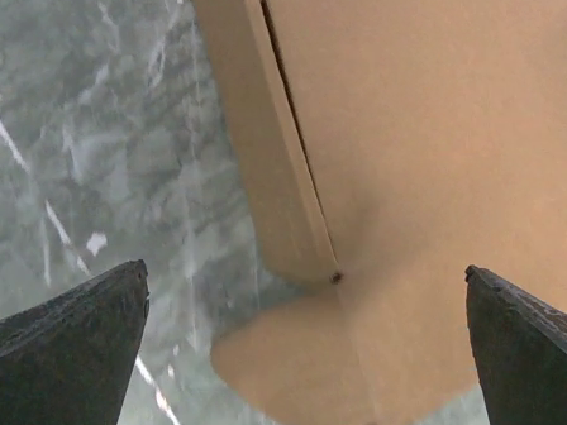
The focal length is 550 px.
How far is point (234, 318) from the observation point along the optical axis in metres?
0.24

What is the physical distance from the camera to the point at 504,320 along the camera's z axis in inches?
4.43

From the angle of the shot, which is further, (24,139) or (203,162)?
(203,162)

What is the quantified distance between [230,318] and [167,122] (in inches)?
3.43

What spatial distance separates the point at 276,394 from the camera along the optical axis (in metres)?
0.19

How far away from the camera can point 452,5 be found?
0.682ft

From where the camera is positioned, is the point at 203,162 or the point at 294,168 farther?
the point at 203,162

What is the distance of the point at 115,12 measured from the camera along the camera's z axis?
22.2 cm

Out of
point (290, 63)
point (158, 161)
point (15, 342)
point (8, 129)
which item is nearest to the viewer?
point (15, 342)

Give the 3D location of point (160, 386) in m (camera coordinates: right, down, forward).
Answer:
(-0.050, 0.071, 0.227)

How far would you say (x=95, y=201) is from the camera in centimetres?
21.9

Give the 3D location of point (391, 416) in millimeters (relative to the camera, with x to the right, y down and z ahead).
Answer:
(39, 74, 195)

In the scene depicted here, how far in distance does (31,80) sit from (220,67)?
0.07m

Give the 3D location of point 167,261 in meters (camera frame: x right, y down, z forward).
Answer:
(-0.047, 0.020, 0.229)

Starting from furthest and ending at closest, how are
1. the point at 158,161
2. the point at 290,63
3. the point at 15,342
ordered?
the point at 158,161 → the point at 290,63 → the point at 15,342

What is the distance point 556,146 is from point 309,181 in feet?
0.40

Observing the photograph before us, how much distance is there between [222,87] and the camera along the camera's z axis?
0.23 meters

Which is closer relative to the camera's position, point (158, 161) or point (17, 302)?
point (17, 302)

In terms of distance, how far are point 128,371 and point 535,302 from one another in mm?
99

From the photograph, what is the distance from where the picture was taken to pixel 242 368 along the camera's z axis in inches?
7.87

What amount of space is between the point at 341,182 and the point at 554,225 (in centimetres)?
10.7

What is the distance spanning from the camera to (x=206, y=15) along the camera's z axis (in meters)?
0.22

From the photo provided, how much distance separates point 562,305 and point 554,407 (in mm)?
161
